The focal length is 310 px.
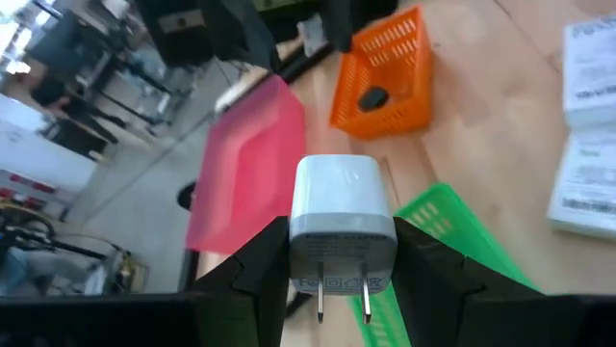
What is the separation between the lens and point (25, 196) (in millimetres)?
4434

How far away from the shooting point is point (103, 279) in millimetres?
2656

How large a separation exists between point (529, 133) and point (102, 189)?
17.375 feet

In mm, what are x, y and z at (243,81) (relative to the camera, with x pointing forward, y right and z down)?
(741, -159, -226)

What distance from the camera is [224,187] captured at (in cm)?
54.4

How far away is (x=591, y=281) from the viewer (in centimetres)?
20.2

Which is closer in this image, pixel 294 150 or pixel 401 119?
pixel 401 119

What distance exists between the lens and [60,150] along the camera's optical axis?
4469 millimetres

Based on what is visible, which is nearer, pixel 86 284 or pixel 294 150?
pixel 294 150

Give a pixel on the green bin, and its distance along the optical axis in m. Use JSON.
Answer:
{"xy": [452, 236], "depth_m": 0.268}

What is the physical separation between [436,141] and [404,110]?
0.157 feet

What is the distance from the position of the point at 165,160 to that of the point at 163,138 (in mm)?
559

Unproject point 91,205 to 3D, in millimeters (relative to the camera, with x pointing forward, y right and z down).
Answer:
(4464, -3166, 424)

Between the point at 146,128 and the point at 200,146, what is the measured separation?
5.810ft

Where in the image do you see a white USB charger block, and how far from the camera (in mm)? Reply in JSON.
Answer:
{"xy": [343, 217], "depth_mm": 89}

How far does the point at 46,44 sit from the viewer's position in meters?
3.092

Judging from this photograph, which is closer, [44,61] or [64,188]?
[44,61]

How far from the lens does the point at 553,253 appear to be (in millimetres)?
221

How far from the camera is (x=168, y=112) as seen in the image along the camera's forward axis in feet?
13.084
